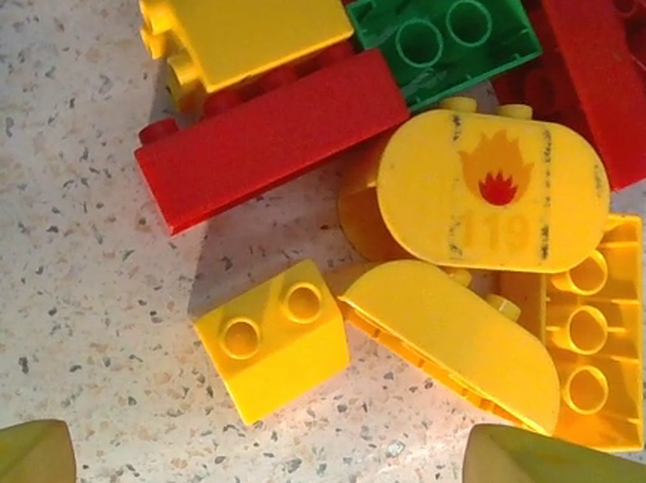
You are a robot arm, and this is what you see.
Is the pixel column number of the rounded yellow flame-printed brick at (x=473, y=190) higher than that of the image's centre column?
yes
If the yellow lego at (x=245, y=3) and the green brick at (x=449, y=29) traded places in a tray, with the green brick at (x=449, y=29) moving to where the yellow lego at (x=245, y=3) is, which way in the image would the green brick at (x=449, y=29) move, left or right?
left
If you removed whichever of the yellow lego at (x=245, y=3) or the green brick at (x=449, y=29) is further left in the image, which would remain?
the green brick
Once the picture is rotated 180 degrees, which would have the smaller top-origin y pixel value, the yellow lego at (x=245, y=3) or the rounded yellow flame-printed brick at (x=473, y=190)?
the rounded yellow flame-printed brick
